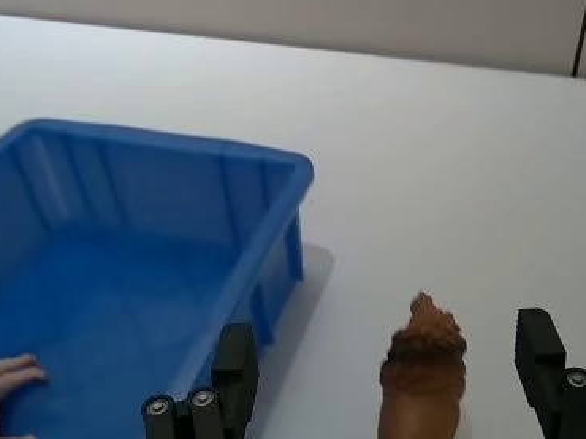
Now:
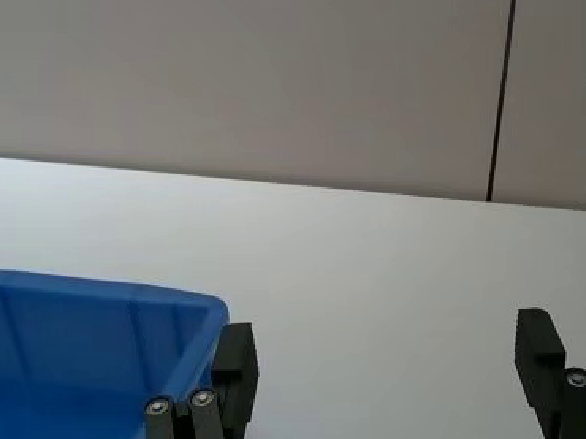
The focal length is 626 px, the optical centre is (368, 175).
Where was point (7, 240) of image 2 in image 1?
[98, 100]
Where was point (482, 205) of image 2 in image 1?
[569, 81]
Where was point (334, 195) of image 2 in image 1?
[416, 68]
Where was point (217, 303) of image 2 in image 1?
[303, 161]
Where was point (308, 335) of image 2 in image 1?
[387, 201]
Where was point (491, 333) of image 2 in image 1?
[574, 209]
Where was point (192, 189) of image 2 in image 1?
[272, 57]
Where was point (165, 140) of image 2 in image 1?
[245, 7]
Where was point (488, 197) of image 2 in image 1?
[577, 75]
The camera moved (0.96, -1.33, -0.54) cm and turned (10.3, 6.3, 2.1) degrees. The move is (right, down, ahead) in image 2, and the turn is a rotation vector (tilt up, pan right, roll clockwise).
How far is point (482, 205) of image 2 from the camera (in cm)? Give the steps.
Same point in image 1: (569, 81)
Lens distortion: small
With the camera's turn undone = (569, 81) rotated by (-10.3, -6.3, -2.1) degrees = (492, 190)
Shift in y = 190 − 205 = -15 px
Pixels from centre = 190 − 175 = 15 px
Depth = (focal length × move down − pixels from centre × move ahead) / shift = (626 × (-1.33) − 15 × (-0.54)) / (-15) = (-832.58 − (-8.1)) / (-15) = -824.48 / (-15) = 55.0 cm
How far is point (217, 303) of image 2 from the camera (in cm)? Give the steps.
Same point in image 1: (303, 161)
Lens distortion: small
With the camera's turn undone = (303, 161) rotated by (-10.3, -6.3, -2.1) degrees = (232, 279)
Shift in y = 279 − 303 = -24 px
Pixels from centre = 279 − 175 = 104 px
Depth = (focal length × move down − pixels from centre × move ahead) / shift = (626 × (-1.33) − 104 × (-0.54)) / (-24) = (-832.58 − (-56.16)) / (-24) = -776.42 / (-24) = 32.4 cm
